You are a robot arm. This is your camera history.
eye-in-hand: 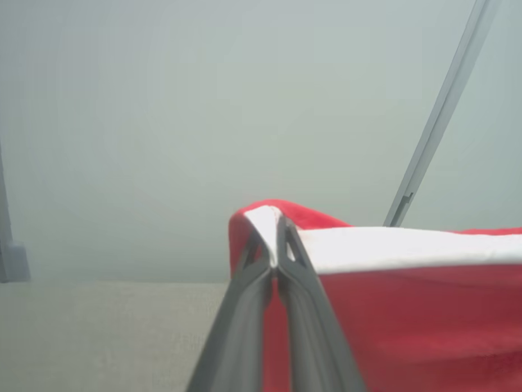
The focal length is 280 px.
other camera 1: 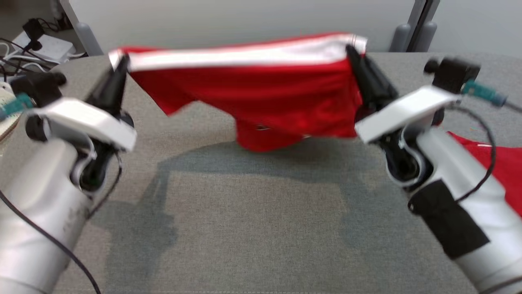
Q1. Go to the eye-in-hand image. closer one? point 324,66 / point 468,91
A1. Point 324,66

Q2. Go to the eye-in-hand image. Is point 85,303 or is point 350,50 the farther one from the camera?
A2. Point 350,50

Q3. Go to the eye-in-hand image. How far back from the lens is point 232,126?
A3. 0.565 metres

